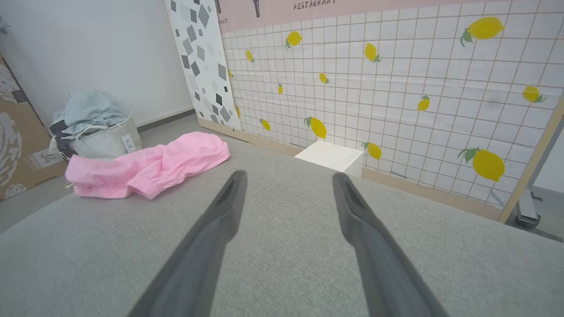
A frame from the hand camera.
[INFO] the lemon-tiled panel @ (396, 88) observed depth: 68.2 cm
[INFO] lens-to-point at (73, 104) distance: 119.2 cm
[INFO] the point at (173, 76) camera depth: 196.6 cm
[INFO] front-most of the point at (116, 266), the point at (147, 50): The point at (116, 266)
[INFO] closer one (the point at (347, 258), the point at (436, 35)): The point at (347, 258)
